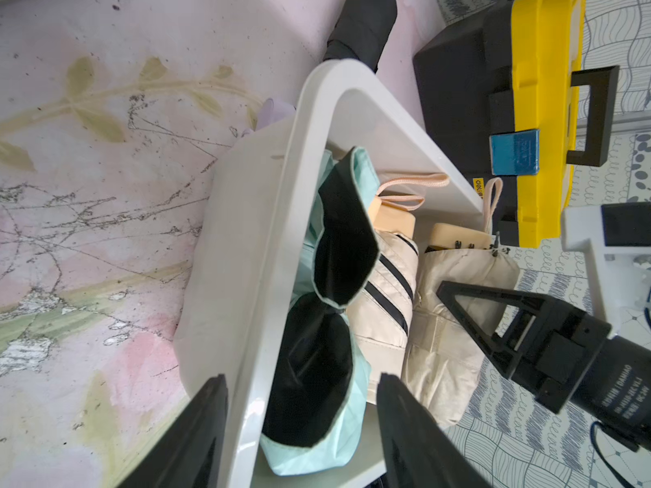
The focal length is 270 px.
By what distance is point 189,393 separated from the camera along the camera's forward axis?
16.6 centimetres

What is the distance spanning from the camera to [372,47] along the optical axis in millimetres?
294

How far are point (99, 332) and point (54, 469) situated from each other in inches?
3.43

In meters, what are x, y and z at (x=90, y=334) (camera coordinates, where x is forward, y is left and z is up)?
(0.178, 0.164, -0.059)

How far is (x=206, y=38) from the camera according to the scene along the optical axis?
0.211 meters

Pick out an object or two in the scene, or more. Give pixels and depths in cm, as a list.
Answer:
- mint umbrella [318, 380]: 13.9 cm

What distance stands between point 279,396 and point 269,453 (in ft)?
0.071

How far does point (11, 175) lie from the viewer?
0.142 metres

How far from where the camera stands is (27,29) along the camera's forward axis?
0.458 feet

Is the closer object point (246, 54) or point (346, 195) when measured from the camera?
point (346, 195)

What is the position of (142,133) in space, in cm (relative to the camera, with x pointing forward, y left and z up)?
(18.7, 13.4, 7.5)

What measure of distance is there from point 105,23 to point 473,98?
17.55 inches

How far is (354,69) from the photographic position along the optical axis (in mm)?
127

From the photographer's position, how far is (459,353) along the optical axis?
27.2 cm

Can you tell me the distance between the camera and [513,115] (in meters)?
0.396

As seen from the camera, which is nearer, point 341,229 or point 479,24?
point 341,229

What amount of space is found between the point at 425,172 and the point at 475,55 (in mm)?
281

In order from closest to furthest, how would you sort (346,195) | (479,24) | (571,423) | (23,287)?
(346,195)
(23,287)
(479,24)
(571,423)
